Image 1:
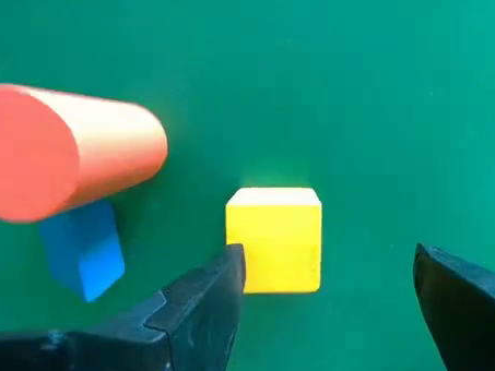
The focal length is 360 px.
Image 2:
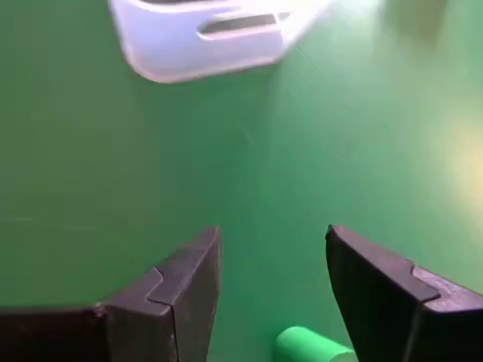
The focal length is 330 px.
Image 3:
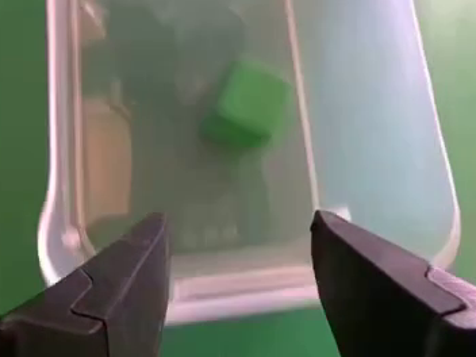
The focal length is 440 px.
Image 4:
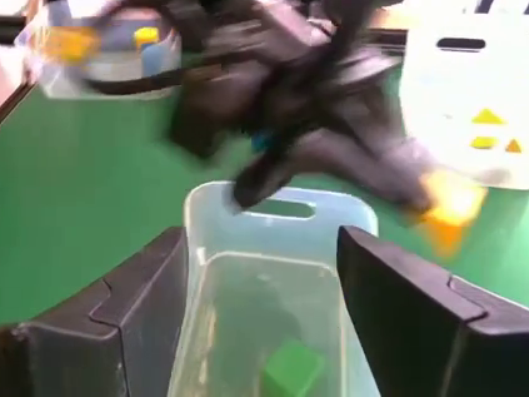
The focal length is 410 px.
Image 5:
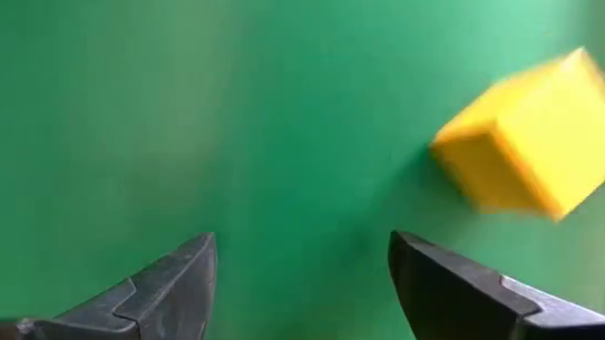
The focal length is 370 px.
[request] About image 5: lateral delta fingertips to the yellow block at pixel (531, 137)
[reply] 2.0 in to the right
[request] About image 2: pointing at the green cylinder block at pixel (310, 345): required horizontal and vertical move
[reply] 1.0 in to the right and 3.8 in down
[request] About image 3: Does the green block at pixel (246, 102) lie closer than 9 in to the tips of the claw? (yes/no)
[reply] yes
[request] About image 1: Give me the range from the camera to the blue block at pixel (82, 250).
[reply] 4.6 in
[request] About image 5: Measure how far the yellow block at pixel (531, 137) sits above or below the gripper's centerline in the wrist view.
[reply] 1.4 in up
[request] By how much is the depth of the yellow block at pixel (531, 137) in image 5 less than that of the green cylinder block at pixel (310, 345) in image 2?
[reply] 4.0 in
